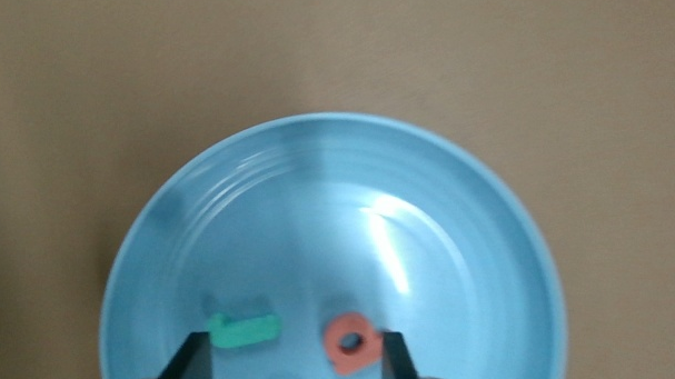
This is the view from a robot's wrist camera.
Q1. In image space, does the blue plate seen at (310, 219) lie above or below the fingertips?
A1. above

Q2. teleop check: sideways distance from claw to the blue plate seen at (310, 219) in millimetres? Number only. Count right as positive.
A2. 5

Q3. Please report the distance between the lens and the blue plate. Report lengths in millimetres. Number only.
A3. 201

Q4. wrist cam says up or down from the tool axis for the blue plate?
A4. up

